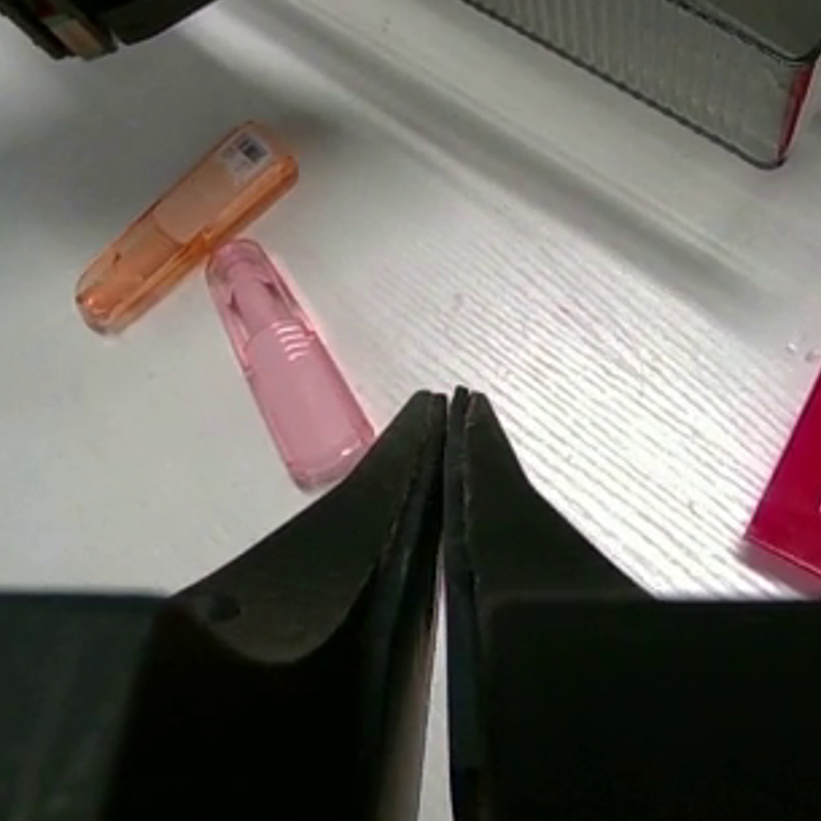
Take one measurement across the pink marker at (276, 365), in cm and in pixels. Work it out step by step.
Actual size ≈ 2.5 cm
Edge pixels: (248, 379), (321, 343)
Size in the image = sqrt((321 - 248)^2 + (379 - 343)^2) = 81 px
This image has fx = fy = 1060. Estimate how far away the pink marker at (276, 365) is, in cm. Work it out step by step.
Depth = focal length * actual size / size in the image = 1060 * 2.5 / 81 = 32.7 cm
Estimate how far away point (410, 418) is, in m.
0.133
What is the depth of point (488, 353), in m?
0.325
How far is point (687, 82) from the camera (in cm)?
32.3
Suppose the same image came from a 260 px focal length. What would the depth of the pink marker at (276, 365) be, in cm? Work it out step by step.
Depth = focal length * actual size / size in the image = 260 * 2.5 / 81 = 8.0 cm
